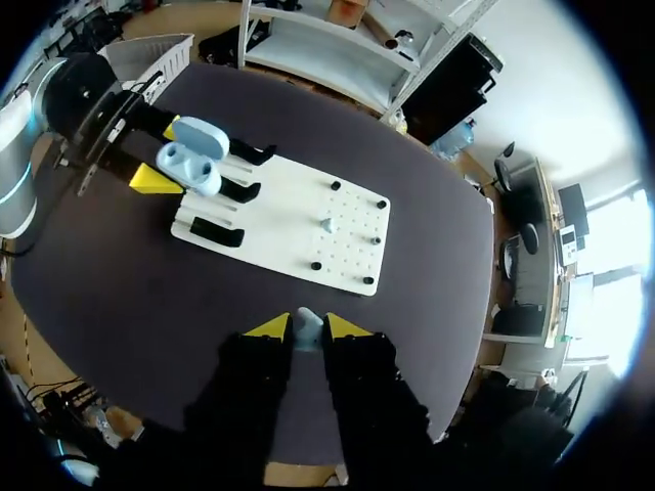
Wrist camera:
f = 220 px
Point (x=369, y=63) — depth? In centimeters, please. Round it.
Maybe 133 cm.

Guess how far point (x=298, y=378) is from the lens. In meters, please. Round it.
Its depth is about 0.25 m.

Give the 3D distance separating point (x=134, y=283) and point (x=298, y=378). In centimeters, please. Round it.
About 26 cm.

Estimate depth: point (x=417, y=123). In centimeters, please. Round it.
Depth: 137 cm.

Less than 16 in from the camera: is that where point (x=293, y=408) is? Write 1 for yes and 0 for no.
1

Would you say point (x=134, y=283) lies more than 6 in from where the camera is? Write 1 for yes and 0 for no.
1

